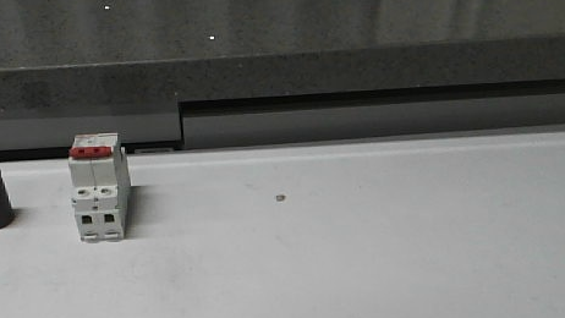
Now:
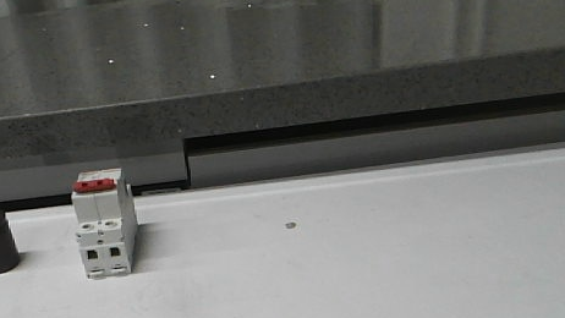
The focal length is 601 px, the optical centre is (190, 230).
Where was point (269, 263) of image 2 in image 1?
[258, 237]
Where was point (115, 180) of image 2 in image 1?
[112, 147]
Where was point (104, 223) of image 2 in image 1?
[100, 189]
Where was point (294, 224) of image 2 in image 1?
[284, 196]
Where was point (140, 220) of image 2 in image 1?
[133, 182]
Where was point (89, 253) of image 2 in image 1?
[84, 218]
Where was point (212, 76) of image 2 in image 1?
[211, 37]
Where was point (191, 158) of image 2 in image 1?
[185, 119]
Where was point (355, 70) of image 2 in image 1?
[355, 43]
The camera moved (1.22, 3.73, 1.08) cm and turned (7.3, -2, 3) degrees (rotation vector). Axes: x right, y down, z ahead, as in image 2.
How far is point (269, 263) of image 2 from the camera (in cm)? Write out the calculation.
Match in image 1: (258, 237)
Lens distortion: small
Corrected for the turn = (258, 237) rotated by (-7.3, 2, -3) degrees = (282, 310)
Shift in y = 310 − 263 = 47 px
Pixels from centre = 310 − 230 = 80 px
Depth = (focal length × move down − pixels from centre × move ahead) / shift = (601 × 3.73 − 80 × 1.08) / 47 = (2241.73 − 86.4) / 47 = 2155.33 / 47 = 45.9 cm
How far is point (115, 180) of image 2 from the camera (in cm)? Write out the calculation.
Match in image 1: (112, 147)
Lens distortion: small
Corrected for the turn = (112, 147) rotated by (-7.3, 2, -3) degrees = (132, 228)
Shift in y = 228 − 180 = 48 px
Pixels from centre = 228 − 230 = -2 px
Depth = (focal length × move down − pixels from centre × move ahead) / shift = (601 × 3.73 − (-2) × 1.08) / 48 = (2241.73 − (-2.16)) / 48 = 2243.89 / 48 = 46.7 cm
